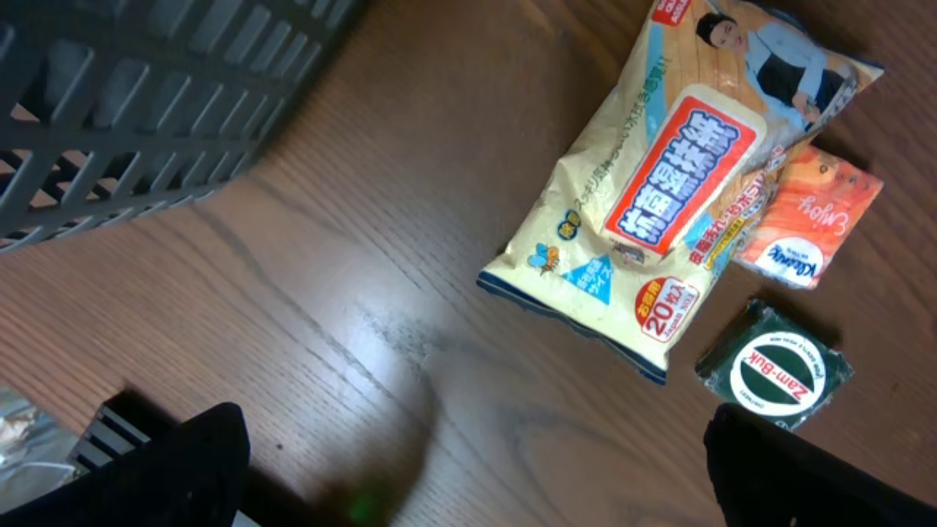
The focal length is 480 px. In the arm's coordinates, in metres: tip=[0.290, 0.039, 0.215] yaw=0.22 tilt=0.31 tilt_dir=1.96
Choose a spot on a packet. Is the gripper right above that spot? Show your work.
Packet: at (827, 191)
Where the gripper would land: (487, 272)
Error right in the image ≈ 0.191 m
Error up in the image ≈ 0.052 m
Image right, in the arm's axes = (cos(yaw), sin(yaw)) = (cos(0.22), sin(0.22)) = (0.976, 0.218)
Image up, in the arm's axes = (-sin(yaw), cos(yaw)) = (-0.218, 0.976)
Move = error right × image right + error up × image up = 0.191 × (0.976, 0.218) + 0.052 × (-0.218, 0.976) = (0.175, 0.092) m
Target = tip + move = (0.290, 0.039) + (0.175, 0.092) = (0.465, 0.131) m
Length of the move = √(0.175² + 0.092²) = 0.198 m
Lined up (within 0.02 m)? 0.198 ≥ 0.02, so no
